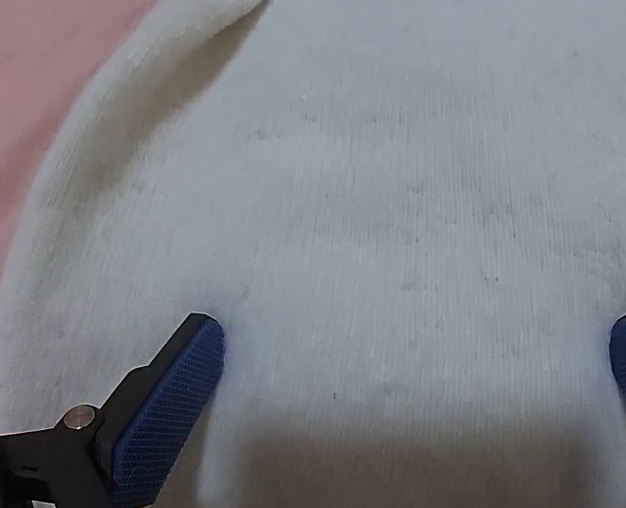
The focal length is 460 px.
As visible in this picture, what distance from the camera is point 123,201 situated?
0.419 feet

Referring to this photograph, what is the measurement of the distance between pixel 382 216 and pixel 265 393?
49 millimetres

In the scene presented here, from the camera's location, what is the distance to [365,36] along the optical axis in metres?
0.133

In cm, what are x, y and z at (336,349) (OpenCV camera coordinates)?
(0.5, 2.1, 9.8)

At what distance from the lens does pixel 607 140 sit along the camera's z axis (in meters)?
0.100

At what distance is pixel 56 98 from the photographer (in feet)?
0.507

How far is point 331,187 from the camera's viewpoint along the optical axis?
11.5 cm

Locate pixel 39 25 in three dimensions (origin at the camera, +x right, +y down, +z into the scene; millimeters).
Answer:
(-151, -108, 188)

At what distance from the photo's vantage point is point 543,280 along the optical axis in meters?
0.092

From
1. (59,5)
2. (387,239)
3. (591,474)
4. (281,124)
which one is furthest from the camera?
(59,5)

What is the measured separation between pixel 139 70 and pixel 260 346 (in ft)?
0.287

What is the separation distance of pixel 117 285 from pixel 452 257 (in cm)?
8.7

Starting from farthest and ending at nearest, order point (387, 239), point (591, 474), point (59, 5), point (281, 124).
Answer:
1. point (59, 5)
2. point (281, 124)
3. point (387, 239)
4. point (591, 474)

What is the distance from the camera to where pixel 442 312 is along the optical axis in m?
0.095

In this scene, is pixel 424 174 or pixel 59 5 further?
pixel 59 5

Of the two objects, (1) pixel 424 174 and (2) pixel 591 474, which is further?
(1) pixel 424 174

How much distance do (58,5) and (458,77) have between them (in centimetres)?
21.3

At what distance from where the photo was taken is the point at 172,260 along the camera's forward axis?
0.116m

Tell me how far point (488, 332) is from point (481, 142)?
0.050 meters

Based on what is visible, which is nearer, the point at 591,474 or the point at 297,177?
the point at 591,474

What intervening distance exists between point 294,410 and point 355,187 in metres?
0.055

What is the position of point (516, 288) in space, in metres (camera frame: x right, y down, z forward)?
(0.044, 0.008, 0.093)

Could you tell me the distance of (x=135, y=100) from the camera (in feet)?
0.419
